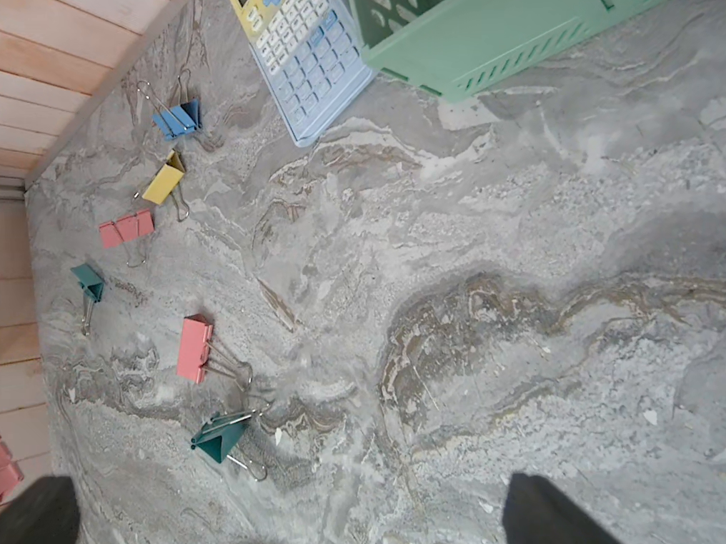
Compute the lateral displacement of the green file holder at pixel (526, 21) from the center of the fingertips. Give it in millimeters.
right: 97 millimetres

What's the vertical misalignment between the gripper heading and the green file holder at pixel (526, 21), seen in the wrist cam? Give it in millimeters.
up: 71 millimetres

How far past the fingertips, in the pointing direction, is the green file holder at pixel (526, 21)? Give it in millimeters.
155 millimetres

